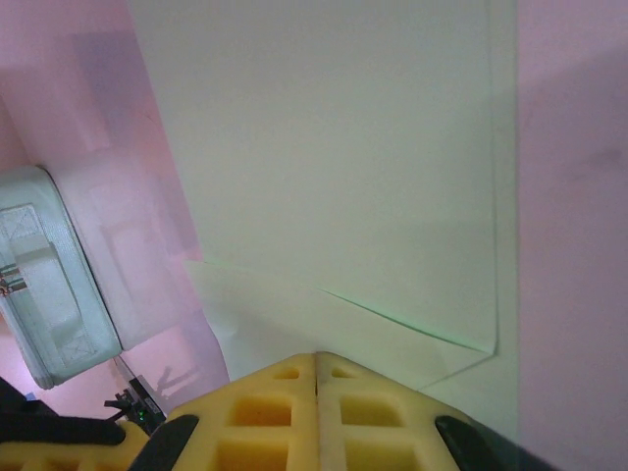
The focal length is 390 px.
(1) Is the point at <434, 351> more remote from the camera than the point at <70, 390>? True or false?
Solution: False.
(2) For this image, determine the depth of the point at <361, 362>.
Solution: Depth: 81 mm.
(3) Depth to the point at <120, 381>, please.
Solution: 702 mm.
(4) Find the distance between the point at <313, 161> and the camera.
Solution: 70 mm, roughly.
